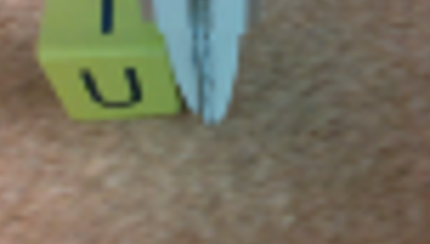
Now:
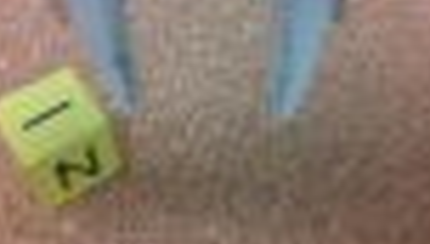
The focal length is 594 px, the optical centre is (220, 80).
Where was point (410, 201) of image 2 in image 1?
[362, 143]
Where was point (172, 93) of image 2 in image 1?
out of view
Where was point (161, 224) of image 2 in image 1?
[24, 154]
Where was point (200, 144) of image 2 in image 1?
hidden
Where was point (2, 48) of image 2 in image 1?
out of view
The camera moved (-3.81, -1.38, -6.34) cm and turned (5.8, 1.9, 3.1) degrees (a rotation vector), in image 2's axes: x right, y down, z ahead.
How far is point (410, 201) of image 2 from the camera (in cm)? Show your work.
In image 1: (362, 143)
Lens distortion: small
With the camera's turn undone = (362, 143) rotated by (-5.8, -1.9, -3.1) degrees = (348, 197)
Disparity in x = 348 - 410 = -62 px
Pixels from centre = 348 - 220 = 128 px
Depth = (focal length * move right - pixels from centre * move ahead) / disparity = (594 * (-3.81) - 128 * (-6.34)) / (-62) = (-2263.14 - (-811.52)) / (-62) = -1451.62 / (-62) = 23.4 cm
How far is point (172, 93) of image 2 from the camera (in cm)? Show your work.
In image 1: out of view, so can't triangulate
Estimated depth ≈ 27.1 cm
